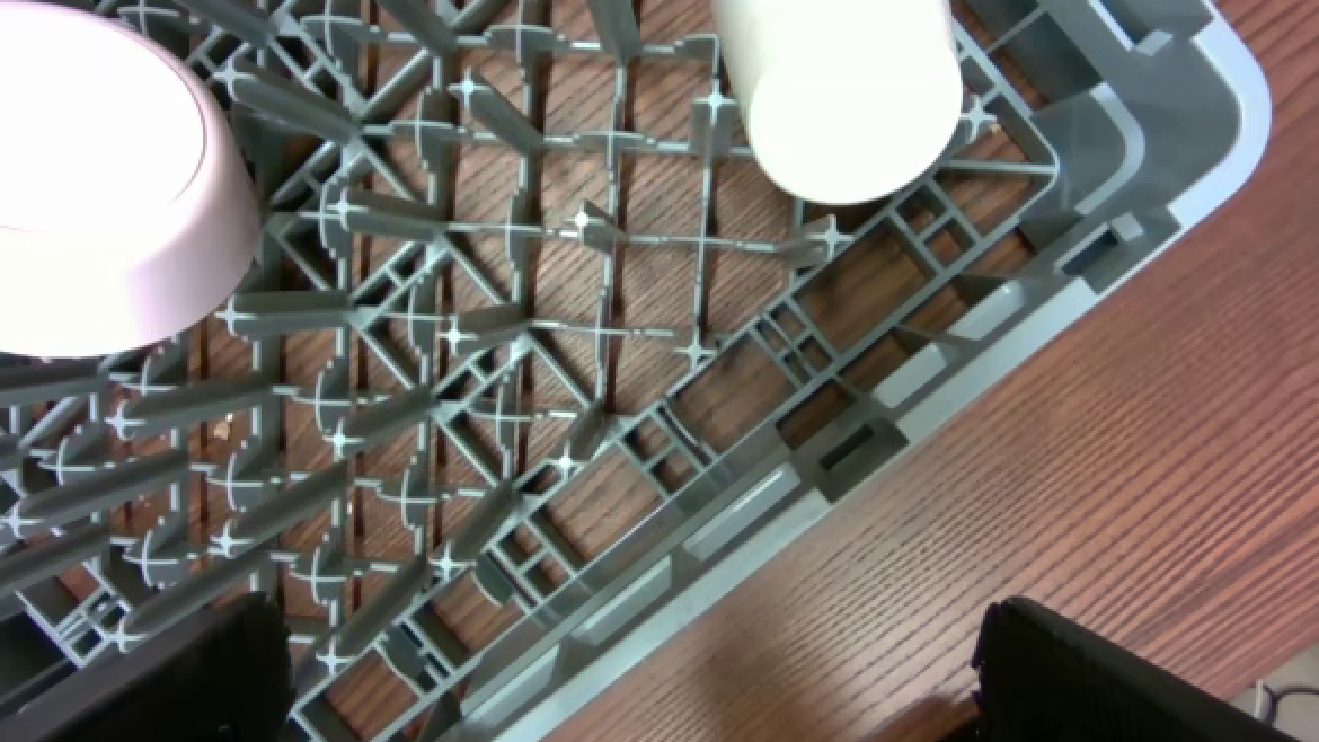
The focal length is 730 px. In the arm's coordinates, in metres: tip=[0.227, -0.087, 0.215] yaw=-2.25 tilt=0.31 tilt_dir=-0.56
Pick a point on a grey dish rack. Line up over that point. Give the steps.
Grey dish rack: at (1132, 120)
Going straight down, the gripper lands at: (655, 390)
Gap right in the picture ≈ 0.154 m
Gap up in the picture ≈ 0.097 m
Picture right, in the arm's axes = (cos(yaw), sin(yaw)) = (cos(-2.25), sin(-2.25)) = (-0.628, -0.778)
Picture up, in the arm's axes = (-sin(yaw), cos(yaw)) = (0.778, -0.628)
Move = gap right × picture right + gap up × picture up = 0.154 × (-0.628, -0.778) + 0.097 × (0.778, -0.628) = (-0.021, -0.181) m
Target = tip + move = (0.227, -0.087) + (-0.021, -0.181) = (0.206, -0.268) m
Length of the move = √((-0.021)² + (-0.181)²) = 0.182 m
Lined up before the move (within 0.02 m)? 0.182 ≥ 0.02, so no
